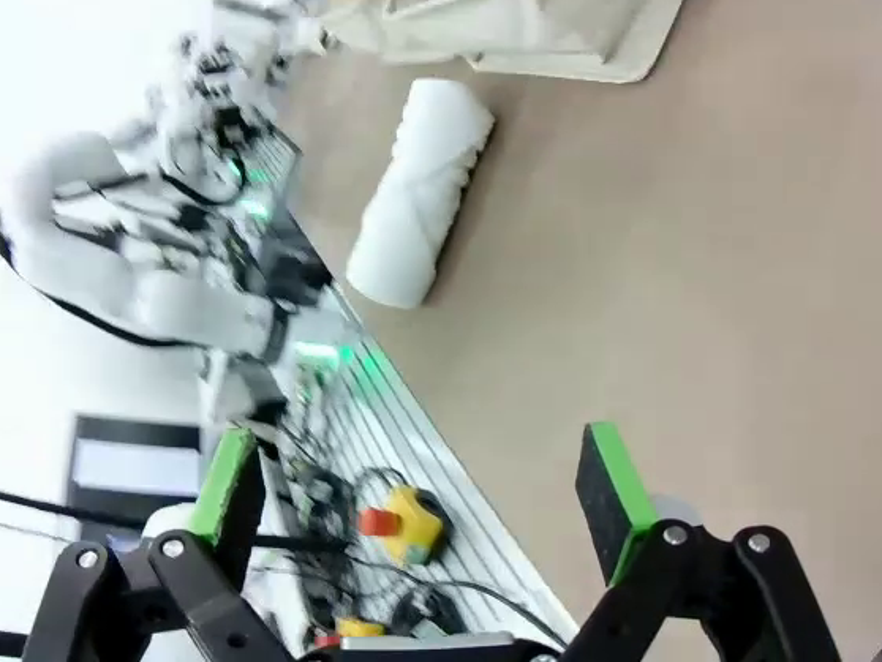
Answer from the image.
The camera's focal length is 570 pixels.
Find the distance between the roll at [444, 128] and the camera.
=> Somewhere near 19.2 inches.
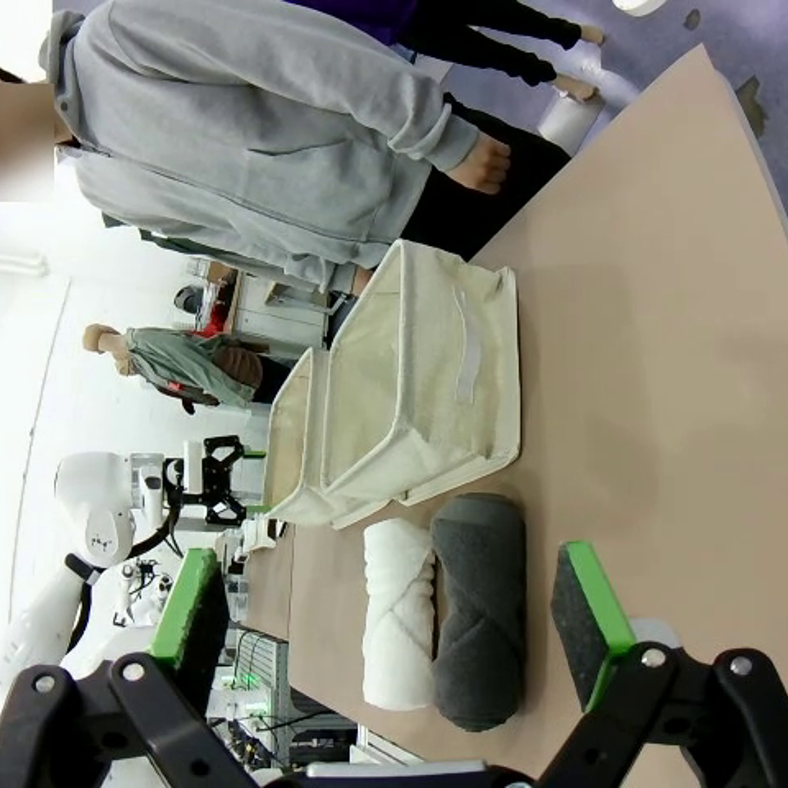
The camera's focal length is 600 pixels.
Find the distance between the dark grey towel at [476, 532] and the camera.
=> Somewhere near 20.0 inches.
